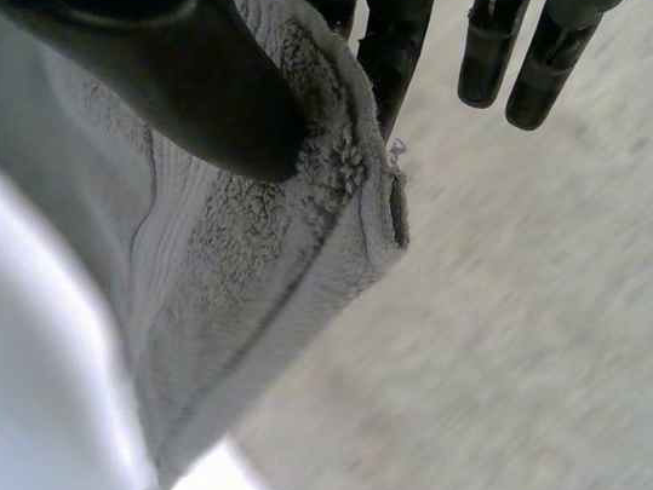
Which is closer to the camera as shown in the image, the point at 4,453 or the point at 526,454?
the point at 4,453

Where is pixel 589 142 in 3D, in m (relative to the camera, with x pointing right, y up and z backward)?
(0.298, 0.117, -0.526)

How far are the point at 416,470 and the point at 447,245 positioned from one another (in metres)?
0.261

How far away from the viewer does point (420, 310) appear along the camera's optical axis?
1.838 ft

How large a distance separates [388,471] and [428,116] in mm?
422

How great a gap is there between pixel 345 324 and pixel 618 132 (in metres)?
0.381

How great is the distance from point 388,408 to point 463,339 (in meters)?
0.119

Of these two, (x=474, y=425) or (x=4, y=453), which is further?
(x=474, y=425)

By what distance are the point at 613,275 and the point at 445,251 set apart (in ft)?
0.599

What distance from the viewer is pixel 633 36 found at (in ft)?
1.706

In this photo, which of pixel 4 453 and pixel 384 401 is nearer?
pixel 4 453

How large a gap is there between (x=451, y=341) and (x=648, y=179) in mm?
281

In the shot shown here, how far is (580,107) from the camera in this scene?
1.741 feet

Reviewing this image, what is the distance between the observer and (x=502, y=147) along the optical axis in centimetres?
55.0

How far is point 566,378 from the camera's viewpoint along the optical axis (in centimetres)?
51.8

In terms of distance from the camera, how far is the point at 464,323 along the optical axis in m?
0.548

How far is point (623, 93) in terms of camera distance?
520 millimetres

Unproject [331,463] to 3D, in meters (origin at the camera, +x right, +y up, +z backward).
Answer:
(0.006, -0.260, -0.573)

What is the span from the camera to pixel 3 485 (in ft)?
1.147

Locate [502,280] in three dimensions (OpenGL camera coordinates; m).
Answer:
(0.201, -0.040, -0.541)

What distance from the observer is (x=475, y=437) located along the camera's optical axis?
537 mm
